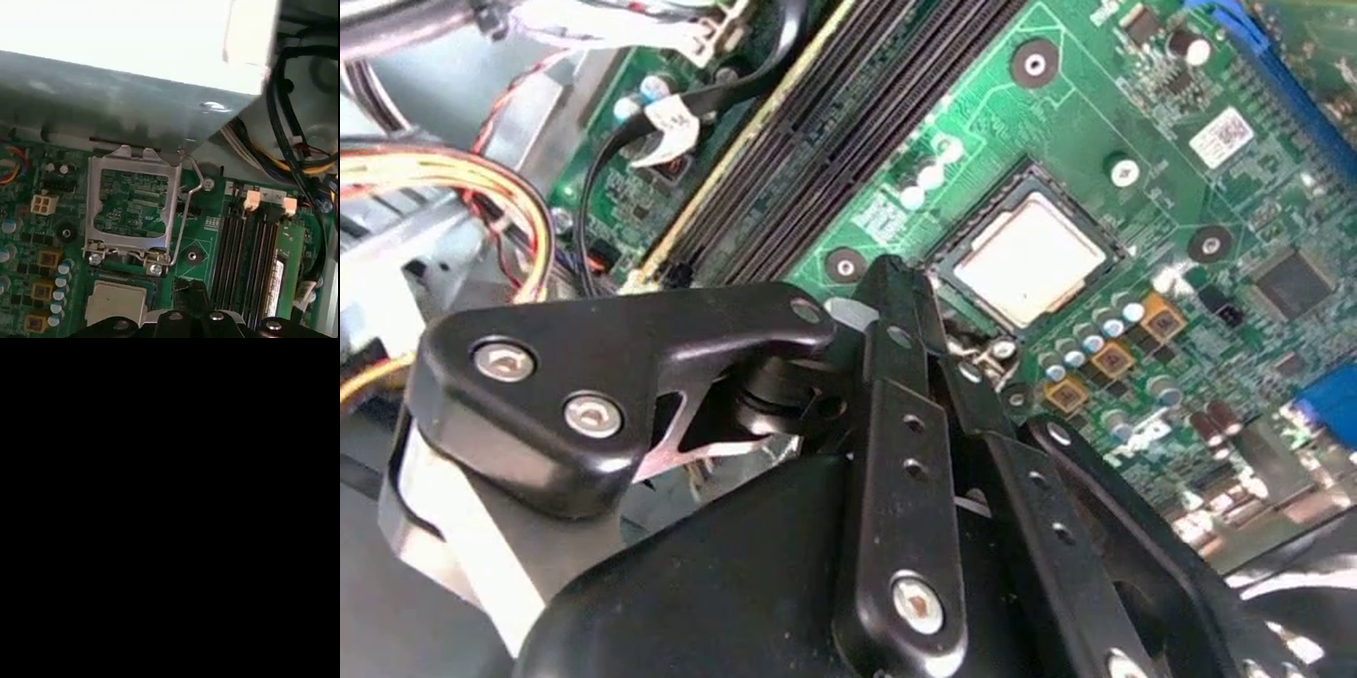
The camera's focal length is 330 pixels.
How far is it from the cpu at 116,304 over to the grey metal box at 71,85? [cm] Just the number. 14.8
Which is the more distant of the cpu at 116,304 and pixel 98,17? cpu at 116,304
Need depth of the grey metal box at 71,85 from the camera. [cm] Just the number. 7.3
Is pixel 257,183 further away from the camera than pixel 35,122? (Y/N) Y
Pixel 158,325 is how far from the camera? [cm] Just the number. 9.6
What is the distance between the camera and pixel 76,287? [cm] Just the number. 19.3
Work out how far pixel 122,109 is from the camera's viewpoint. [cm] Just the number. 9.0
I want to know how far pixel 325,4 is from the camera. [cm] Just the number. 18.8
